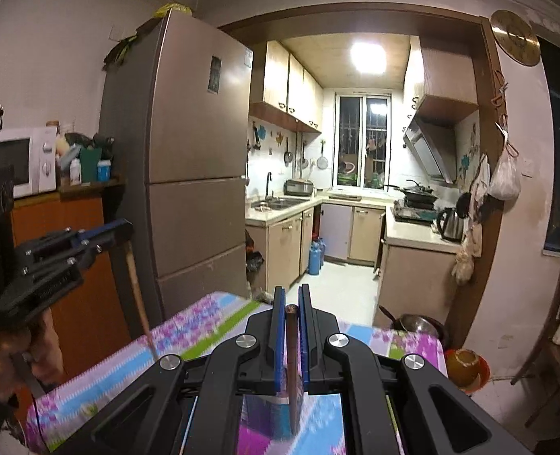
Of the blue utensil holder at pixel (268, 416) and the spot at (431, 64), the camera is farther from the spot at (431, 64).
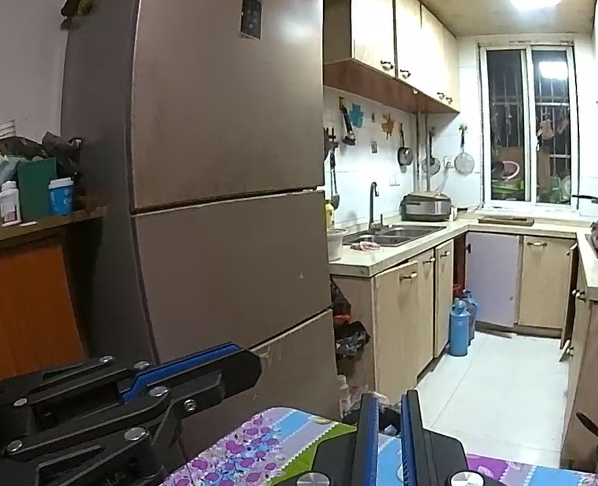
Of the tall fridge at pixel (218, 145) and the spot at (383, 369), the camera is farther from the spot at (383, 369).
